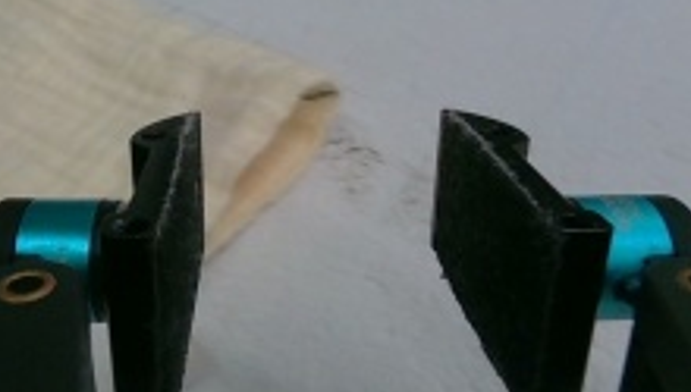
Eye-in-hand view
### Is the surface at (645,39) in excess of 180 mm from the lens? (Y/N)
Y

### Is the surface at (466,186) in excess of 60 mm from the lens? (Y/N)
Y

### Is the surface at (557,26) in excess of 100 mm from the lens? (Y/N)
Y

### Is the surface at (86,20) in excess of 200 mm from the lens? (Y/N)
Y

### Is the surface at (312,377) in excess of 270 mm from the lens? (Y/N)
N

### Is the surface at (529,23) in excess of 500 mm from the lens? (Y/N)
N

